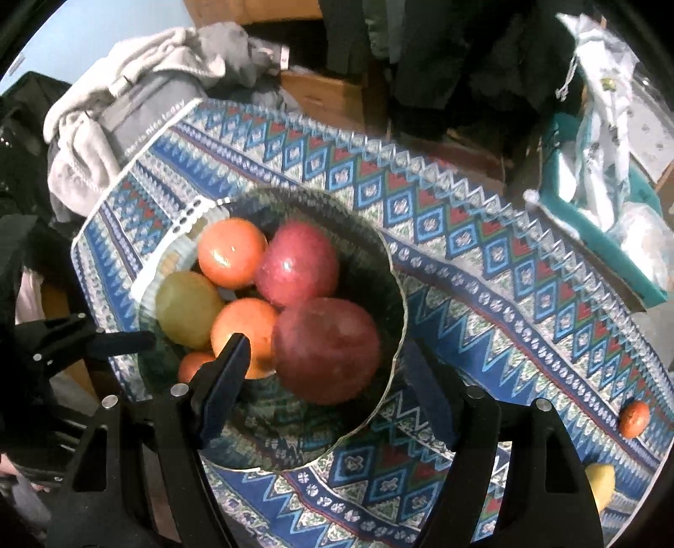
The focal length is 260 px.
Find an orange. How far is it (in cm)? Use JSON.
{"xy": [232, 246], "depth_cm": 21.3}
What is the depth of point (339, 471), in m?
0.15
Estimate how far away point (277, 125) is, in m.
0.31
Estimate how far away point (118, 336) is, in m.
0.14
